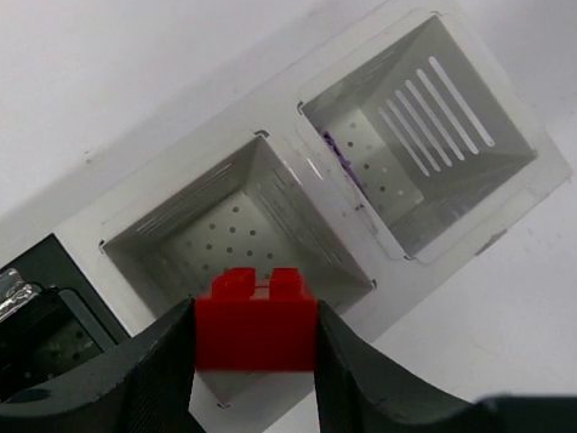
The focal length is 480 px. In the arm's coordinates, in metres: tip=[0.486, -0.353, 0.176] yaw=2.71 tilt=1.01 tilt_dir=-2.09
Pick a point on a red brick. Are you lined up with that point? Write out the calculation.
Red brick: pixel (256, 322)
Spot straight below the gripper: (253, 306)
Gap right in the picture ≈ 0.000 m
Gap up in the picture ≈ -0.004 m
Picture right, in the arm's axes = (cos(yaw), sin(yaw)) = (cos(2.71), sin(2.71)) = (-0.908, 0.418)
Picture up, in the arm's axes = (-sin(yaw), cos(yaw)) = (-0.418, -0.908)
Move = gap right * picture right + gap up * picture up = 0.000 * (-0.908, 0.418) + (-0.004) * (-0.418, -0.908) = (0.002, 0.004) m
Target = tip + move = (0.486, -0.353) + (0.002, 0.004) = (0.488, -0.349) m
Distance to move = sqrt(0.002^2 + 0.004^2) = 0.004 m
Lined up (within 0.02 m)? 0.004 < 0.02, so yes
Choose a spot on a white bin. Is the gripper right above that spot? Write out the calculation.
White bin: pixel (232, 229)
Spot straight below the gripper: (253, 306)
Gap right in the picture ≈ -0.002 m
Gap up in the picture ≈ 0.047 m
Picture right, in the arm's axes = (cos(yaw), sin(yaw)) = (cos(2.71), sin(2.71)) = (-0.908, 0.418)
Picture up, in the arm's axes = (-sin(yaw), cos(yaw)) = (-0.418, -0.908)
Move = gap right * picture right + gap up * picture up = -0.002 * (-0.908, 0.418) + 0.047 * (-0.418, -0.908) = (-0.018, -0.044) m
Target = tip + move = (0.486, -0.353) + (-0.018, -0.044) = (0.468, -0.397) m
Distance to move = sqrt((-0.018)^2 + (-0.044)^2) = 0.048 m
Lined up (within 0.02 m)? 0.048 >= 0.02, so no
